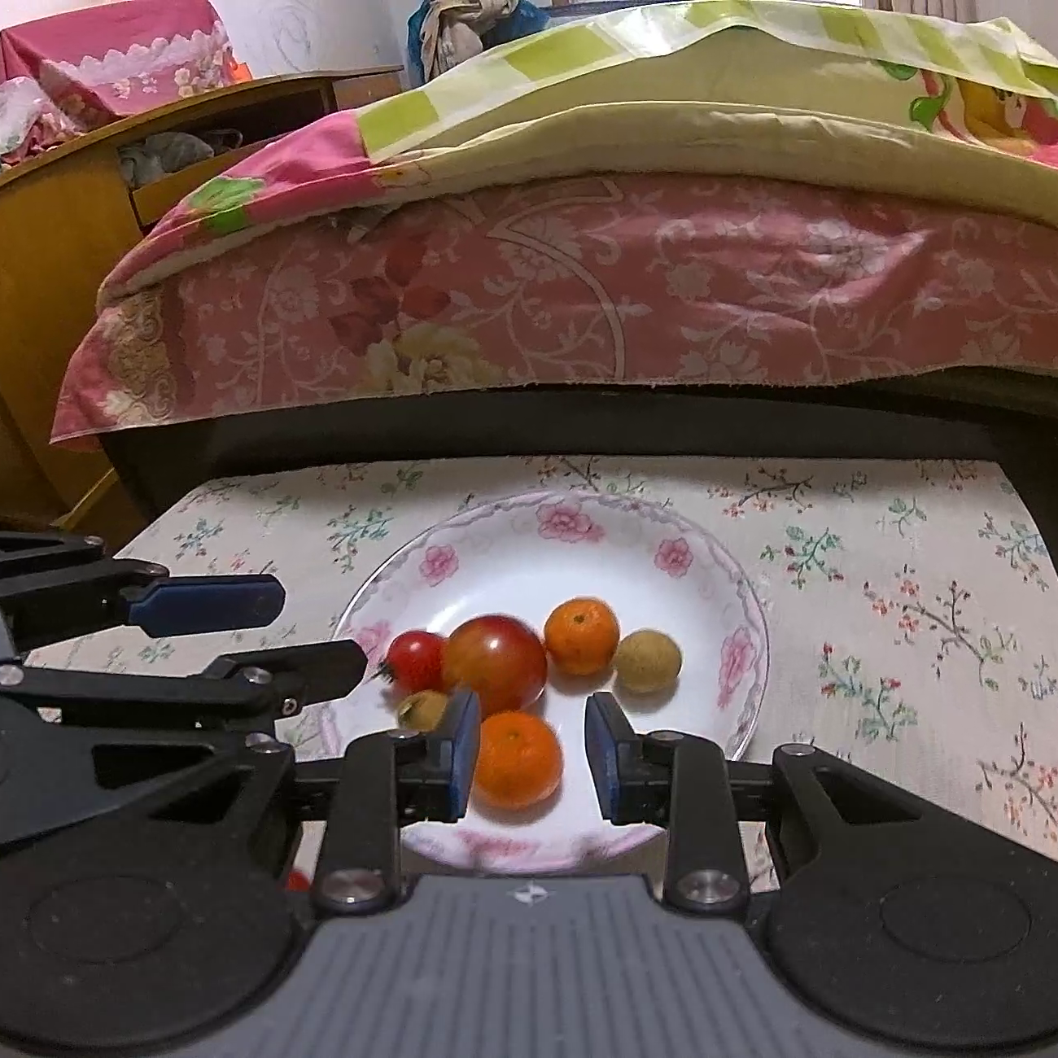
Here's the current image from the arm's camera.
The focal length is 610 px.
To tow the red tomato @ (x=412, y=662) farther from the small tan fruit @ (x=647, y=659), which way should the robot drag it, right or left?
left
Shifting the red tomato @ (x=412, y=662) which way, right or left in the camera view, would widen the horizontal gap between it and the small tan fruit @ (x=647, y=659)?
left
